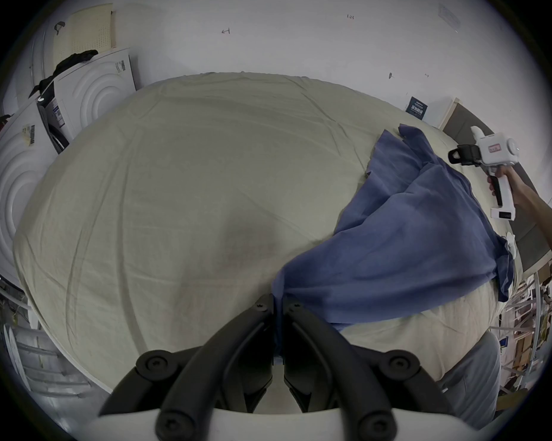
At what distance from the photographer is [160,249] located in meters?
0.130

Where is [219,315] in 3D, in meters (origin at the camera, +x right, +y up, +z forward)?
(-0.042, -0.070, 0.108)

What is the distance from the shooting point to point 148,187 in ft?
0.548

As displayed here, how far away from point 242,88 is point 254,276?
51.4 cm

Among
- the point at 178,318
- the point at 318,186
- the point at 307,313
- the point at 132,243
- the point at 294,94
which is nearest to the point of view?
the point at 307,313

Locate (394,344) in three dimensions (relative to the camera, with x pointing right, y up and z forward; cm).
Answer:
(10.6, -11.1, 9.9)

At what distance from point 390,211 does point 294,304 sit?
14.5 cm

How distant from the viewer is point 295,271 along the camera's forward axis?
0.423 feet

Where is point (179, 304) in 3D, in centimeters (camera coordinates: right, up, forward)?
(-7.5, -6.5, 10.7)

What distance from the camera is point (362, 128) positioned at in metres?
0.309

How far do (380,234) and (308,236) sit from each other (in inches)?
2.94

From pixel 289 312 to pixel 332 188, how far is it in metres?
0.151

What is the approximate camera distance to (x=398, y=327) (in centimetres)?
10.8

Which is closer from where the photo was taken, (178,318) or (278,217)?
(178,318)

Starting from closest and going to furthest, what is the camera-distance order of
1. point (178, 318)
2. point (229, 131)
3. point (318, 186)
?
point (178, 318) → point (318, 186) → point (229, 131)

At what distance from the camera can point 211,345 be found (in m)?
0.053

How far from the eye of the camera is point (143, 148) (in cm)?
20.9

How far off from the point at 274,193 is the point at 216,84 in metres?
0.535

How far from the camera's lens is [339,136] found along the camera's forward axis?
0.265m

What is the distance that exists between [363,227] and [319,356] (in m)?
0.128

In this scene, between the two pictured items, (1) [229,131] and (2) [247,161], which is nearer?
(2) [247,161]

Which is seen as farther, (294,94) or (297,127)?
(294,94)

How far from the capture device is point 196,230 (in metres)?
0.144
